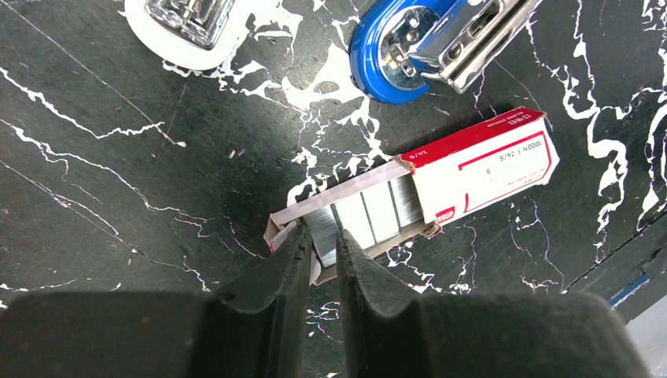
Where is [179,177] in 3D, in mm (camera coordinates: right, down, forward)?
(-54, -5, 125)

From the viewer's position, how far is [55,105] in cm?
10.3

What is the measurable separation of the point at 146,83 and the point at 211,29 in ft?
0.090

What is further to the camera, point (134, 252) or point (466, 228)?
point (466, 228)

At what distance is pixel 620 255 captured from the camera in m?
0.265

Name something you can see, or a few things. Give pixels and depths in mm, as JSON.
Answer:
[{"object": "black marbled counter", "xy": [118, 157], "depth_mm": 115}]

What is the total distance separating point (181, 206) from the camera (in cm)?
13.0

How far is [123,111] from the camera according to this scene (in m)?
0.109

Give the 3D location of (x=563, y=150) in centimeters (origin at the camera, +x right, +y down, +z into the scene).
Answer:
(13.1, -2.3, 18.7)

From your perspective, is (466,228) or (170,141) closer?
(170,141)

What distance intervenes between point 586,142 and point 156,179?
22.0 centimetres

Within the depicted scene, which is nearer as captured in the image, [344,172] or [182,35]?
[182,35]

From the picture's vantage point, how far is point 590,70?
0.167 meters

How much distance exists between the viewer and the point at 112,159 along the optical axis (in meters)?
0.115

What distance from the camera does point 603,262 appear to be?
260 millimetres

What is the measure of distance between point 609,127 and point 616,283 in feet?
0.549

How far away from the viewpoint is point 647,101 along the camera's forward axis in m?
0.191

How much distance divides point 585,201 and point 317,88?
196 millimetres
